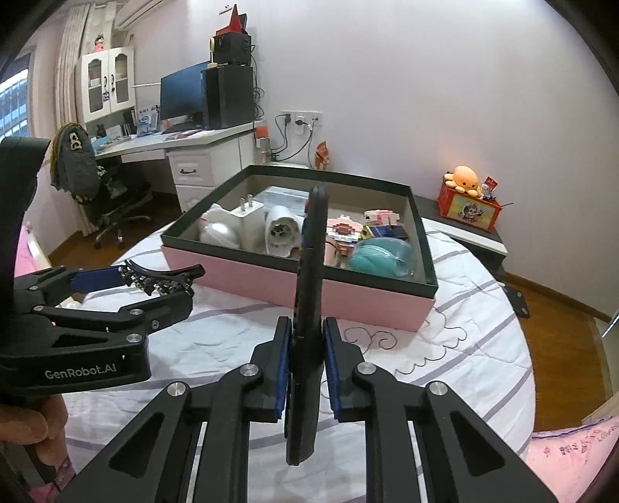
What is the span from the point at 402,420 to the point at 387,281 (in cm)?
13.8

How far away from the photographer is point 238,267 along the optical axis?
8.29 inches

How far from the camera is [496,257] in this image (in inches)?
35.24

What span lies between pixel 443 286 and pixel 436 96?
119.5 cm

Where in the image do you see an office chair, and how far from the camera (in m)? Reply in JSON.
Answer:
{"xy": [108, 205], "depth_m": 1.284}

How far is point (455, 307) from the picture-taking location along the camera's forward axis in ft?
0.73

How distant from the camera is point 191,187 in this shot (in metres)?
1.10

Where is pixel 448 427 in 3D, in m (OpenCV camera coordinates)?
(0.039, 0.045, 0.045)

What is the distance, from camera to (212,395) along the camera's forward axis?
0.07 meters

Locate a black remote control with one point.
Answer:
(310, 271)

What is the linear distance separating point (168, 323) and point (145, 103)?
2.41 meters

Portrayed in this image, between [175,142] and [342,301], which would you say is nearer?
[342,301]

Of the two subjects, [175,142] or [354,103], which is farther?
[354,103]

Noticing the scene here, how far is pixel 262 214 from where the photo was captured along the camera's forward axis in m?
0.29

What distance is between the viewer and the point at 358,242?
0.25 m

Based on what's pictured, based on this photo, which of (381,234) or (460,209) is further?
(460,209)

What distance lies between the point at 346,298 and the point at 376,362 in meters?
0.06

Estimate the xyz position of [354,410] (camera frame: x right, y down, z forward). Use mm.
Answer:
(15, 44, 62)

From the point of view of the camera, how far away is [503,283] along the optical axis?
915 mm
